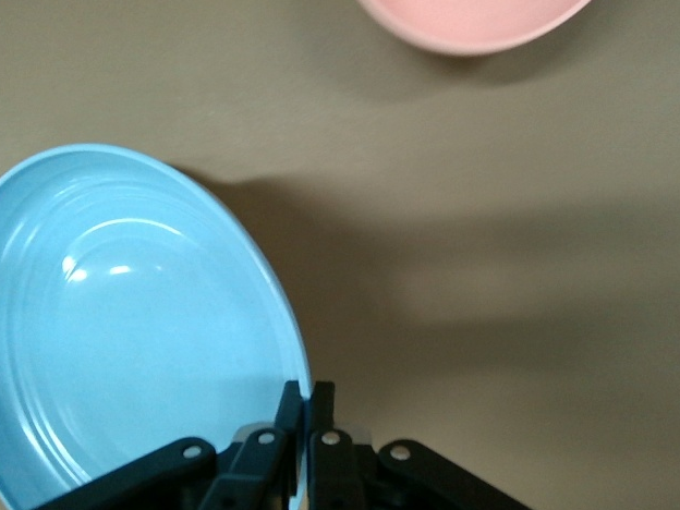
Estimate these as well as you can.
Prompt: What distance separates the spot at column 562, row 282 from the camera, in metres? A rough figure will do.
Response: about 0.26 metres

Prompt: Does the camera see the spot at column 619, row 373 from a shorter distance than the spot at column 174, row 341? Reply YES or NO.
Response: NO

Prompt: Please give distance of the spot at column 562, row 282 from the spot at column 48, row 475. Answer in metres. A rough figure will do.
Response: about 0.28 metres

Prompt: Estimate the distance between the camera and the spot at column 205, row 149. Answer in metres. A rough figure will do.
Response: about 0.28 metres

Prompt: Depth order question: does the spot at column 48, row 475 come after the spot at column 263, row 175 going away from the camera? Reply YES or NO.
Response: NO

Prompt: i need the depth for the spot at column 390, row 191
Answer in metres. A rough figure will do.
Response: about 0.26 metres

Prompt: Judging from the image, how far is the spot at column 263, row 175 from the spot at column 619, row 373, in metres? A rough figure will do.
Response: about 0.26 metres

